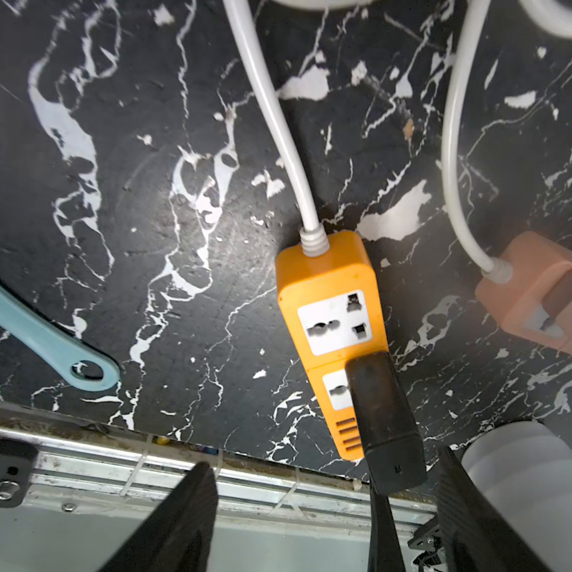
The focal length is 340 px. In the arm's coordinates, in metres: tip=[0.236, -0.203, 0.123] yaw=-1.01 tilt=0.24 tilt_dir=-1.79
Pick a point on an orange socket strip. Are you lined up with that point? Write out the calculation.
Orange socket strip: pixel (329, 299)
Spot straight below the gripper: (301, 301)
Offset right in the image ~ 0.013 m
Offset up in the image ~ 0.000 m
Image right, in the arm's axes = (cos(yaw), sin(yaw)) = (cos(-1.01), sin(-1.01)) = (0.532, -0.847)
Image up, in the arm's axes = (-sin(yaw), cos(yaw)) = (0.847, 0.532)
Move = offset right * image right + offset up * image up = 0.013 * (0.532, -0.847) + 0.000 * (0.847, 0.532) = (0.007, -0.011) m
Target = tip + move = (0.236, -0.203) + (0.007, -0.011) = (0.243, -0.214) m
Length of the move = sqrt(0.007**2 + (-0.011)**2) = 0.013 m
Lined up (within 0.02 m)? 0.013 < 0.02, so yes
